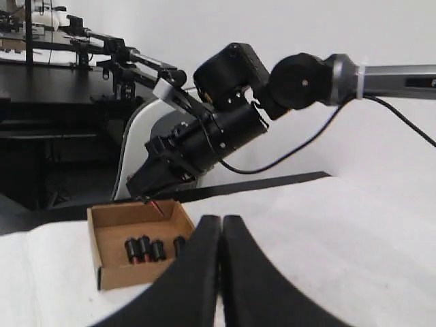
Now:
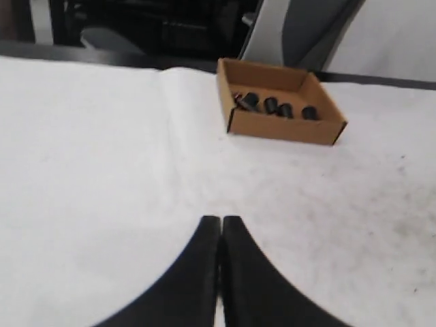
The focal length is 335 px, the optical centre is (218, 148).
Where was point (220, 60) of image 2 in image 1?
[88, 209]
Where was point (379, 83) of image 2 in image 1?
[242, 189]
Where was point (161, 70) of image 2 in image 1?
[28, 231]
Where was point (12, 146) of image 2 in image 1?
out of view
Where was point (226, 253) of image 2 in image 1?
on the gripper
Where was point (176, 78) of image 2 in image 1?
[44, 238]
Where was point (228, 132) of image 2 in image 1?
[99, 289]
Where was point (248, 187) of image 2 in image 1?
out of view
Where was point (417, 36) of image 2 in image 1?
[270, 135]
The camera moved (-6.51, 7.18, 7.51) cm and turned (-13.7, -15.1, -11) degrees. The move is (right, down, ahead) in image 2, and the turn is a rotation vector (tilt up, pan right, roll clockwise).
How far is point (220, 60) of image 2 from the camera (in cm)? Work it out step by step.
In image 1: (88, 209)
Lens distortion: small
Corrected for the turn = (88, 209) rotated by (13.7, 15.1, 11) degrees = (182, 111)
Shift in y = 111 − 60 = 51 px
Pixels from centre = 111 − 148 = -37 px
Depth = (focal length × move down − pixels from centre × move ahead) / shift = (335 × 7.18 − (-37) × 7.51) / 51 = (2405.3 − (-277.87)) / 51 = 2683.17 / 51 = 52.6 cm
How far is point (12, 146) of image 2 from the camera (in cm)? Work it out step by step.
In image 1: out of view, so can't triangulate
Depth by eye ≈ 33.3 cm
